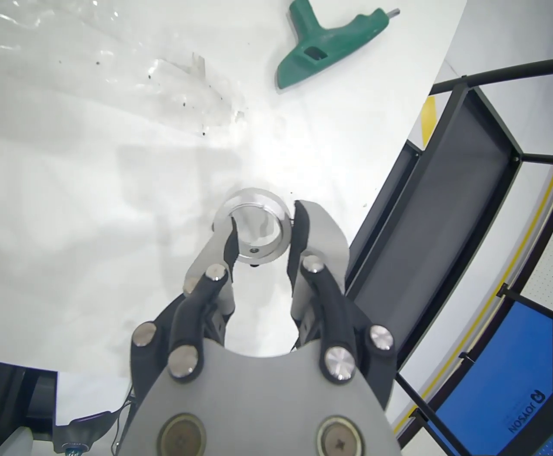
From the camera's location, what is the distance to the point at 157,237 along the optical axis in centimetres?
13.2

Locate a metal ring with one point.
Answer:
(254, 197)

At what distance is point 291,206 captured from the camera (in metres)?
0.151

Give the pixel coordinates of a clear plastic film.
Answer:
(172,85)

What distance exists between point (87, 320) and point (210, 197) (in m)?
0.126

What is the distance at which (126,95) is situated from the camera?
0.336ft

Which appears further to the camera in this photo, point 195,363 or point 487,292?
point 487,292

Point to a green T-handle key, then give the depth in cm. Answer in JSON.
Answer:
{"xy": [311, 44], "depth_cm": 10.4}

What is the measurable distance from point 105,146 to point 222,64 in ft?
0.254

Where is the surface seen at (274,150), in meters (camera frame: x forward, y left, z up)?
(0.133, -0.004, 0.046)

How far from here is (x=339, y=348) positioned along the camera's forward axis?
0.189 feet

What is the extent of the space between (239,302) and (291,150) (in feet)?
0.410

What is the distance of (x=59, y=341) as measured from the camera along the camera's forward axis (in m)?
0.140

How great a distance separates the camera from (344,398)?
5.1cm

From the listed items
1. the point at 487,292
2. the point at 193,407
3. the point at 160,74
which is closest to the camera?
the point at 193,407

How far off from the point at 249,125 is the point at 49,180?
115 millimetres

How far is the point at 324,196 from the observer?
0.155 metres

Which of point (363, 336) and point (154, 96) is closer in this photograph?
point (363, 336)

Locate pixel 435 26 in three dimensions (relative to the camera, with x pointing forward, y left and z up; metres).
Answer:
(0.134, -0.127, 0.146)

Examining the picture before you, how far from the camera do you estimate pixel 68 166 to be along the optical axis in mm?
106
